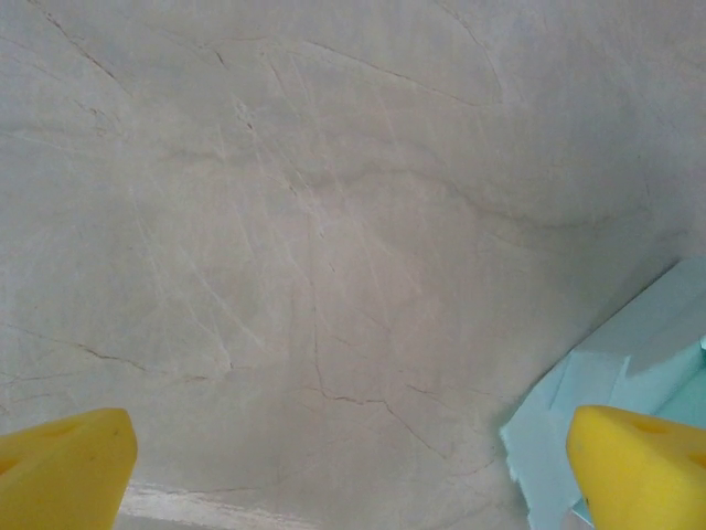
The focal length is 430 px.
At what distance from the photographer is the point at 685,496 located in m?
0.063

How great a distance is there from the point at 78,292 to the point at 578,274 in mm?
287

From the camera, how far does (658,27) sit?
1.013 feet

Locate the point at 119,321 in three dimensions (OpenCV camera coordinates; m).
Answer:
(-0.086, 0.021, 0.164)

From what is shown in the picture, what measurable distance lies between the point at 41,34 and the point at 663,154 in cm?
38.9

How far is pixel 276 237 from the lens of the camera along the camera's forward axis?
0.190 meters

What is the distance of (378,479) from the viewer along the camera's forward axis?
0.226 metres

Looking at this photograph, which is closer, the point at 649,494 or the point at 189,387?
the point at 649,494

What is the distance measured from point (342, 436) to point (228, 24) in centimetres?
19.1

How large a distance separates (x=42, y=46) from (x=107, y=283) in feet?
0.273

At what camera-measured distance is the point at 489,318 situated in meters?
0.254

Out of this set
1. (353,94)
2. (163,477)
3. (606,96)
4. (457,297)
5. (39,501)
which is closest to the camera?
(39,501)

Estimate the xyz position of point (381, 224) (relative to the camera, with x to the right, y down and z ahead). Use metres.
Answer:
(0.017, -0.021, 0.214)

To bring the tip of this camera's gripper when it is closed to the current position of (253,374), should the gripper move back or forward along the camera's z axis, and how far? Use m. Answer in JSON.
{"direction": "forward", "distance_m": 0.097}

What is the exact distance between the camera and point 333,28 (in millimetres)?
194

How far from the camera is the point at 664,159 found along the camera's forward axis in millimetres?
327

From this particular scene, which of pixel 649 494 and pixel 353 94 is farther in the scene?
pixel 353 94

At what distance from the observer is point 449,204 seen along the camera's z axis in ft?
0.765

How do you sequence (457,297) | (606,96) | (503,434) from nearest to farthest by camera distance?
1. (457,297)
2. (503,434)
3. (606,96)

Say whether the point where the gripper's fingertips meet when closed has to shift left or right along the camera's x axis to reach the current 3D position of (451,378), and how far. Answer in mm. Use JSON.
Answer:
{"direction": "right", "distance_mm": 58}

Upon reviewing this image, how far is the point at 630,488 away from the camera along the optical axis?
0.244 ft

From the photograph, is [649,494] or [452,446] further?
[452,446]

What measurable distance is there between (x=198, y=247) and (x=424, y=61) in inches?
5.71

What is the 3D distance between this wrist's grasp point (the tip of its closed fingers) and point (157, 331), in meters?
0.109

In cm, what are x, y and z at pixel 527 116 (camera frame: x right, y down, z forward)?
(10.7, -8.9, 25.5)

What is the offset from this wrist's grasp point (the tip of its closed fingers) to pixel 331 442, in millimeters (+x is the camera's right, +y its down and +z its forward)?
(-8, 51, 118)

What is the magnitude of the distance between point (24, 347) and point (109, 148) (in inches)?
3.01
